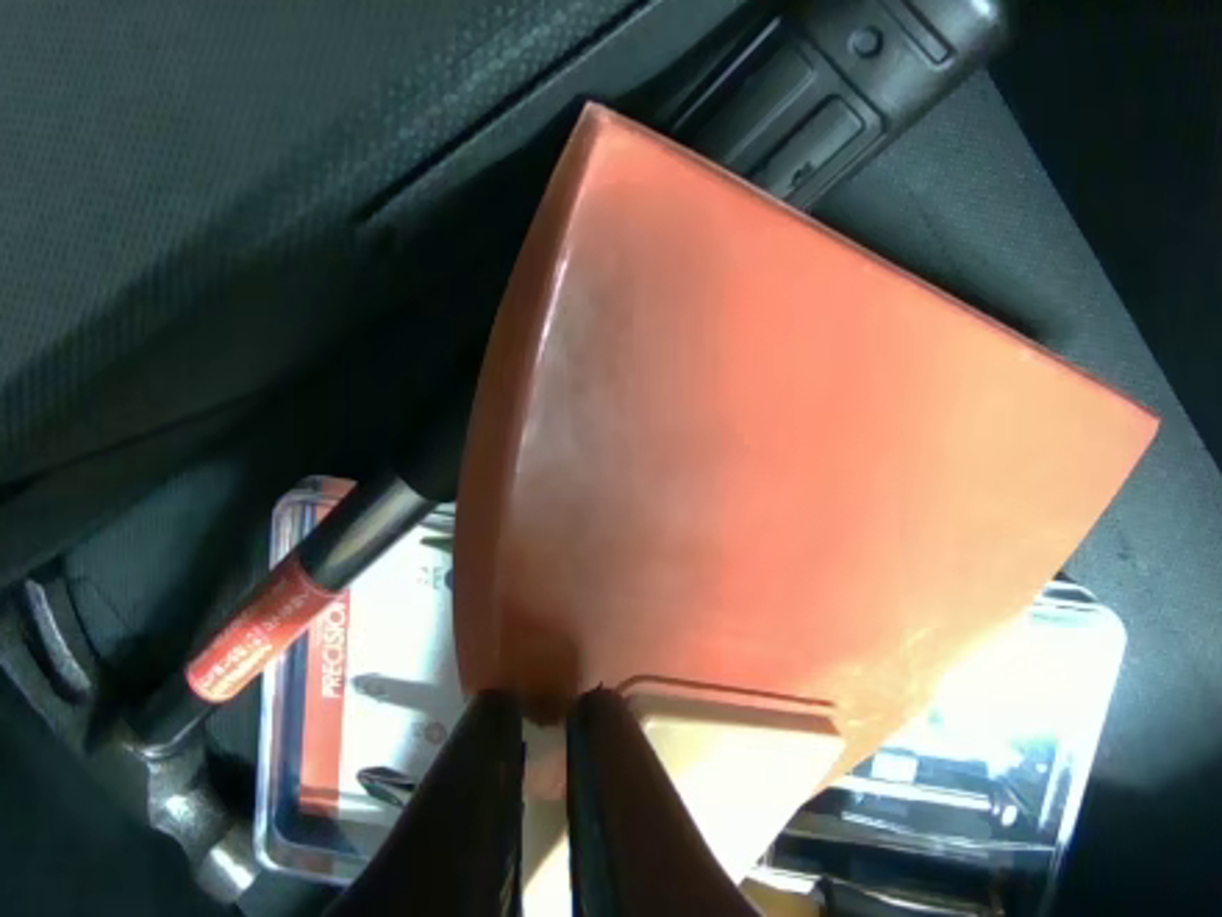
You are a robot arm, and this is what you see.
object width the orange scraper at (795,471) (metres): 0.05
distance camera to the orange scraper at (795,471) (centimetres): 9
